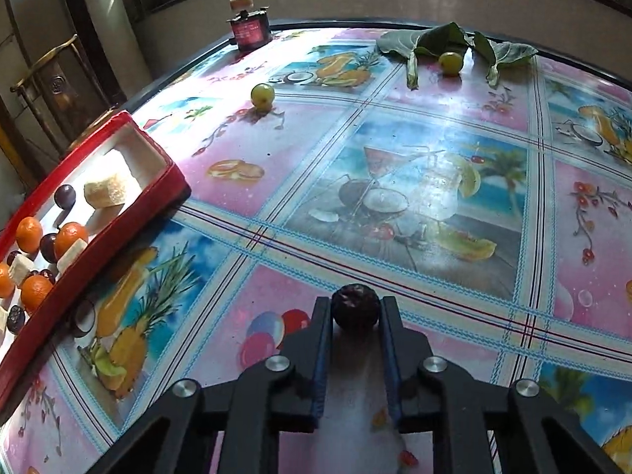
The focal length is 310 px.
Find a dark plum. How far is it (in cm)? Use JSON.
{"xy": [355, 306], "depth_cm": 10.8}
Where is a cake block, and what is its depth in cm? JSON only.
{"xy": [112, 189], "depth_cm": 17.4}
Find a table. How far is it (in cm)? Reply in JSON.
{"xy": [456, 182], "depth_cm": 17.1}
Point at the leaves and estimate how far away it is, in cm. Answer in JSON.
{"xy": [431, 41], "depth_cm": 27.6}
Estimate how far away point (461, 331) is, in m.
0.119
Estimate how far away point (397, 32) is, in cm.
32.7
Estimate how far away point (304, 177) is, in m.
0.185
